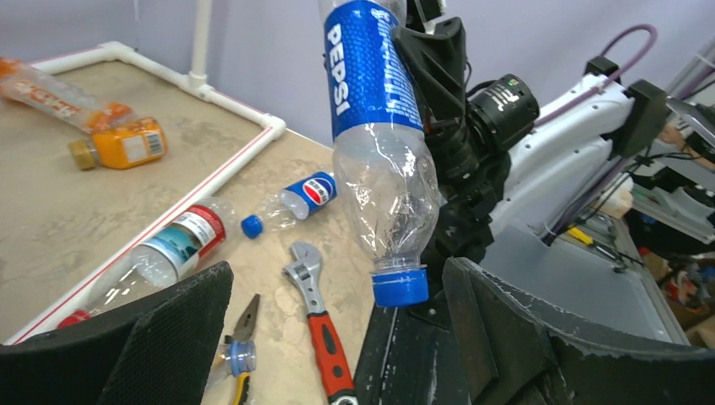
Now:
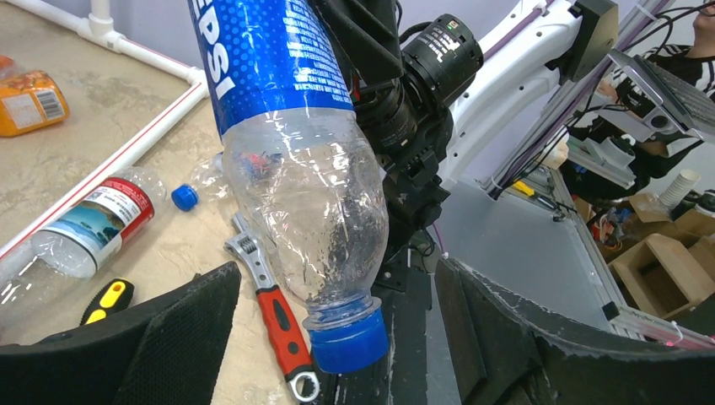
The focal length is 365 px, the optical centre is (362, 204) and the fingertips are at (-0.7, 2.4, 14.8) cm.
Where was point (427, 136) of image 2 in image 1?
[488, 175]
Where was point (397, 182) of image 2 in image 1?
[457, 212]
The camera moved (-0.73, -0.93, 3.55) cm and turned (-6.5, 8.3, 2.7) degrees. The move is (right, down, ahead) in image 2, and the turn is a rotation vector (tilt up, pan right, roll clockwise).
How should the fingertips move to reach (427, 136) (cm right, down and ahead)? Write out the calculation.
In image 1: (488, 175)
Lens distortion: small
Without the rotation = (488, 175) rotated by (6.5, -8.3, -2.7) degrees = (430, 130)
Disparity in y = 130 - 136 = -6 px, too small to triangulate
Estimated depth ~ 33.1 cm
Right of the camera = (x - centre x) * depth / focal length = (427 - 362) * 33.1 / 365 = 5.9 cm
Down from the camera = (y - centre y) * depth / focal length = (136 - 204) * 33.1 / 365 = -6.2 cm
Offset = (right, down, depth) - fingertips = (5.9, -6.2, 33.1) - (-0.7, 2.4, 14.8) = (6.6, -8.6, 18.3) cm
If I closed now, would that point be between the fingertips? no
